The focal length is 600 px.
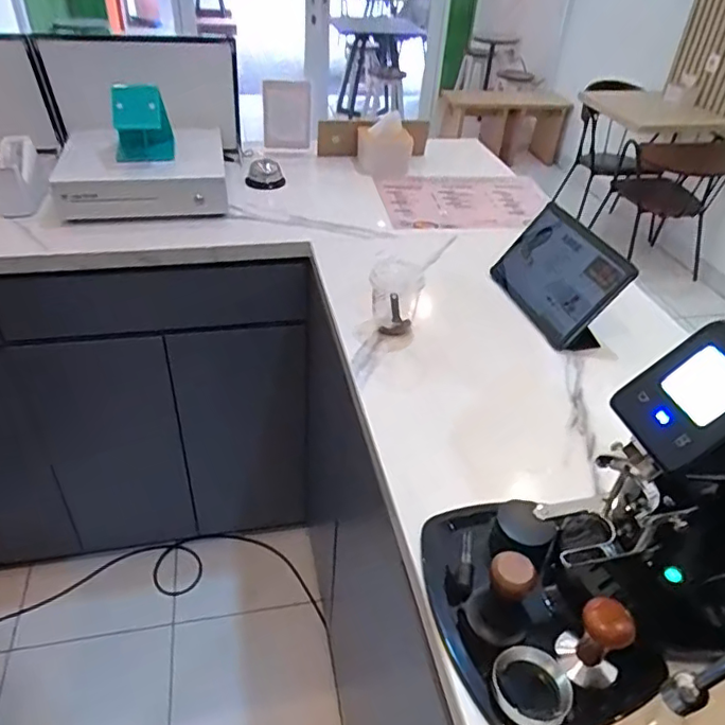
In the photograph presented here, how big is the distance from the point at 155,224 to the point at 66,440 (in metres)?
0.56

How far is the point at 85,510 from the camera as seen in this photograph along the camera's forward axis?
4.969 feet

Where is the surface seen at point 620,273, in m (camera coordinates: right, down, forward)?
(0.386, -0.132, 0.893)

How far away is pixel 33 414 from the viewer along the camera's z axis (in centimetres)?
128.7

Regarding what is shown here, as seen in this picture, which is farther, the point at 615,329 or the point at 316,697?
the point at 316,697

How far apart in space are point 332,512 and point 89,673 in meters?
0.70

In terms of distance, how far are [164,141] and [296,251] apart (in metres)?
0.37

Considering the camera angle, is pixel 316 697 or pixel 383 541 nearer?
pixel 316 697

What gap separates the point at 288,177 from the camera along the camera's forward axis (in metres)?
1.41

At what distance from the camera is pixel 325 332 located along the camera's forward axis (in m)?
1.33

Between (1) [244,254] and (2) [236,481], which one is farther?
(2) [236,481]

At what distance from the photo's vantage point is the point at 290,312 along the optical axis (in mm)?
1272

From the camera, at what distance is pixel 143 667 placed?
4.723ft

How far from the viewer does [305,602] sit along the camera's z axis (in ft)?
5.12

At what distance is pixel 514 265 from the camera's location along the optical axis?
1083 millimetres

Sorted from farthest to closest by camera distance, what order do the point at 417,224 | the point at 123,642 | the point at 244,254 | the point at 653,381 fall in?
the point at 123,642
the point at 417,224
the point at 244,254
the point at 653,381

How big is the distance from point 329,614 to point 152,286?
93.5cm

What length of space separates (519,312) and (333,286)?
14.03 inches

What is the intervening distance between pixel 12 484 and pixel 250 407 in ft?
1.89

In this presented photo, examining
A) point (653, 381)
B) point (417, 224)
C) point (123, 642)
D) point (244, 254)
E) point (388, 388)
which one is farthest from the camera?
point (123, 642)

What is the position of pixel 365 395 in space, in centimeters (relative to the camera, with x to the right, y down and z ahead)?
(0.4, 4.9, 88.3)

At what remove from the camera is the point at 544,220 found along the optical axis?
1.06 meters

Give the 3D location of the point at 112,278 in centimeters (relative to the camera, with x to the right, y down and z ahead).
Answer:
(-47.1, -15.9, 112.6)
